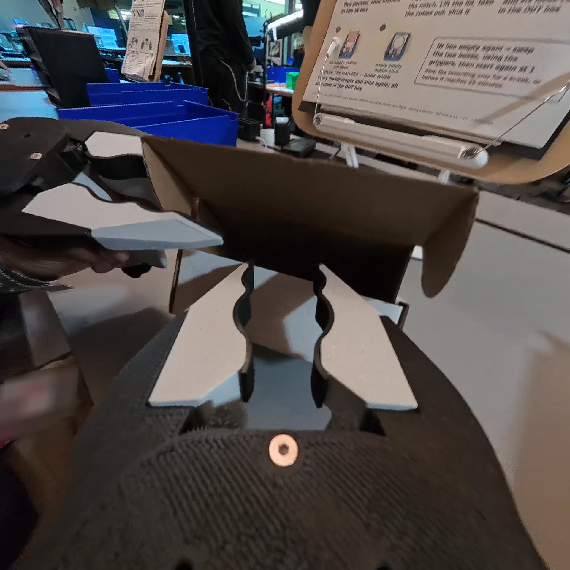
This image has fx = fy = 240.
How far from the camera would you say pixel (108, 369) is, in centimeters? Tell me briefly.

The camera is 21 centimeters from pixel (108, 369).

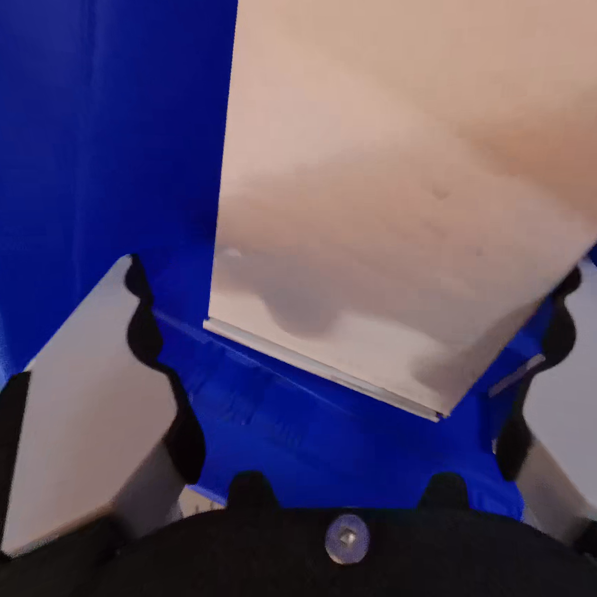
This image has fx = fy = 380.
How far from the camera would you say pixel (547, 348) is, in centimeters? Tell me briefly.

The camera is 9 centimeters from pixel (547, 348).

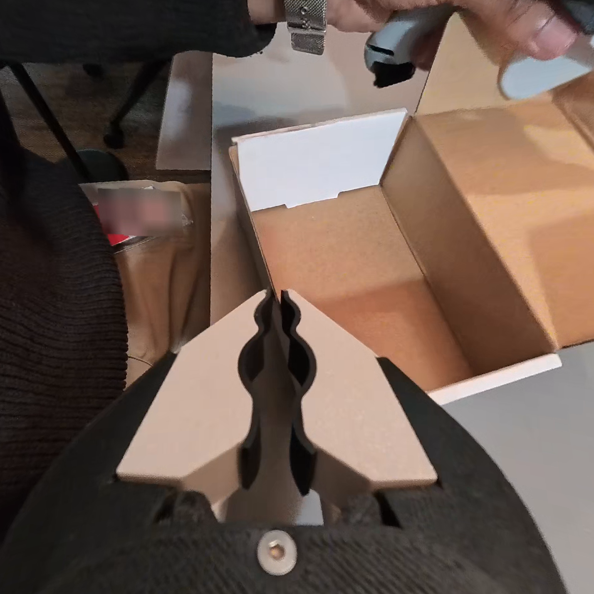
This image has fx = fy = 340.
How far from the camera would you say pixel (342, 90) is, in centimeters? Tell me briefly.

The camera is 29 centimeters from pixel (342, 90).

